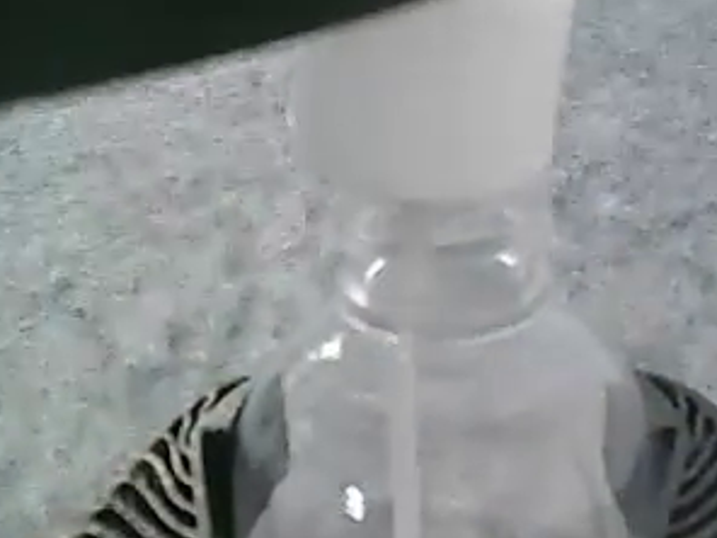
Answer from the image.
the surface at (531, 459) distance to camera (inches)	4.2
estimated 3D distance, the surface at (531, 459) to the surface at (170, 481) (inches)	1.3
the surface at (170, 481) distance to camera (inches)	4.3
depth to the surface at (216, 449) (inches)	4.5
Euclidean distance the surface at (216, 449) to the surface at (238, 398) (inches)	0.3
